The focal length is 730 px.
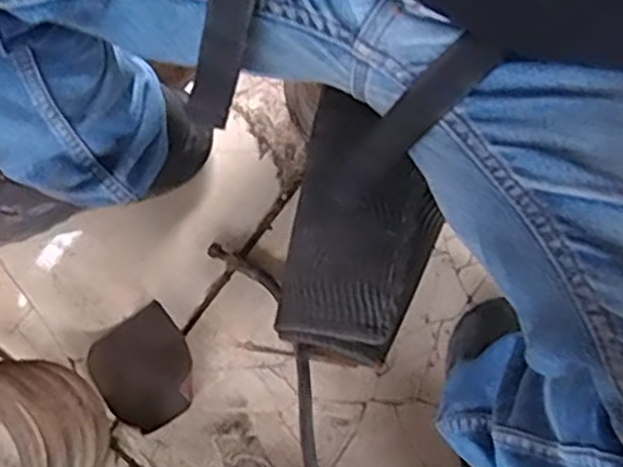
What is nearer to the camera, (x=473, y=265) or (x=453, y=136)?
(x=453, y=136)

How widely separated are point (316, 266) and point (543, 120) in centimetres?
22.4

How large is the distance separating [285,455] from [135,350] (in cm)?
16.8

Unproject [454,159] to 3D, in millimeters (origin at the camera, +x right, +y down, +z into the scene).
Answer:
(77, -40, 397)

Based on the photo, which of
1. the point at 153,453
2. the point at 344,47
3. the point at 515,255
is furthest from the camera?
the point at 153,453

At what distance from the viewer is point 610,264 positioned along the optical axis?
0.30 m

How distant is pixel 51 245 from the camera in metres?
0.70

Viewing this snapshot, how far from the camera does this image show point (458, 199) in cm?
41.7

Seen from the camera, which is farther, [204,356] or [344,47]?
[204,356]

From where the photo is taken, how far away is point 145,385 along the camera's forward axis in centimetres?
66.7

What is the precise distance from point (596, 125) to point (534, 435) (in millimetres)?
227

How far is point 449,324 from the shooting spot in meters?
0.69

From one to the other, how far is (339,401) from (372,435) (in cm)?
4.2

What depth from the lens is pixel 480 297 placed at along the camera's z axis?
0.70 m

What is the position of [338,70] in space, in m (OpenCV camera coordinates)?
(0.016, -0.098, 0.441)

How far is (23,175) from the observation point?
1.936 ft

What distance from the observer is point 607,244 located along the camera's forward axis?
12.29 inches

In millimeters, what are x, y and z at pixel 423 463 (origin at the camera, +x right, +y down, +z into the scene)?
(101, 208, 667)

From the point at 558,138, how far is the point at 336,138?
8.44 inches

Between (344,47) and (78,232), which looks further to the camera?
(78,232)

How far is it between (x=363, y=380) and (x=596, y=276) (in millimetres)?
396

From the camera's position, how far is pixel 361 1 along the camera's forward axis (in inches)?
15.56

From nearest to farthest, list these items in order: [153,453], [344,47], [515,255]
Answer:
[515,255]
[344,47]
[153,453]
